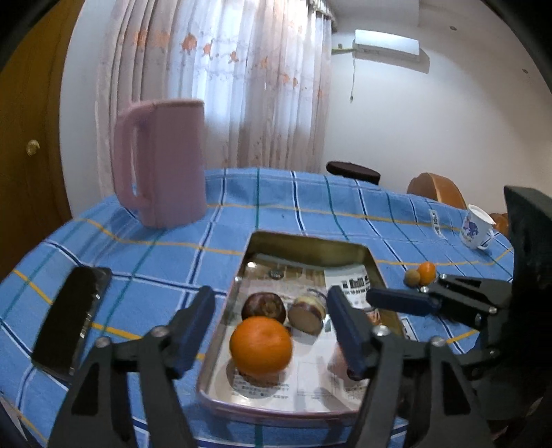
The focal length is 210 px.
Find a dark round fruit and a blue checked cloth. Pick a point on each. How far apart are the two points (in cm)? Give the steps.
Dark round fruit: pixel (263, 304), depth: about 17.7 cm
Blue checked cloth: pixel (293, 203), depth: about 43.1 cm
Offset in the image plane: about 13.7 cm
Depth offset = 43.1 - 17.7 = 25.4 cm
Straight-line distance = sqrt(offset in the image plane^2 + depth offset^2) = sqrt(13.7^2 + 25.4^2) = 28.9 cm
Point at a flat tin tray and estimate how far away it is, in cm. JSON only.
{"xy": [304, 244], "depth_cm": 25.9}
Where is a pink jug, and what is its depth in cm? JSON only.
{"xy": [165, 161], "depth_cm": 28.3}
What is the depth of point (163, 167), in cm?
28.5
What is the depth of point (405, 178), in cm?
211.9
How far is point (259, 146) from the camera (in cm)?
137.9
